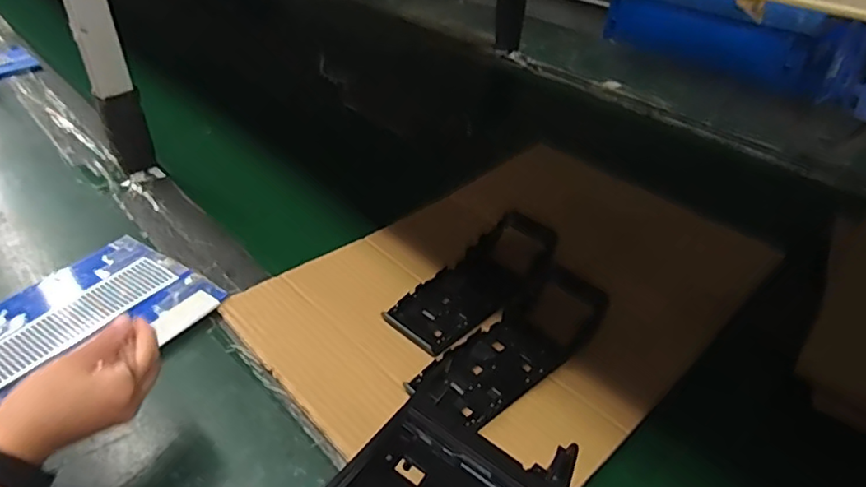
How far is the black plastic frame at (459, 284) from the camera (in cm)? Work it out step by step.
Opposite edges: (407, 338), (546, 226)
Actual span ≈ 19.8 cm
Apparent span = √((546 − 407)² + (338 − 226)²) = 179 px
Focal length ≈ 560 px
Distance = focal length × actual span ÷ apparent span = 560 × 19.8 ÷ 179 = 61.9 cm
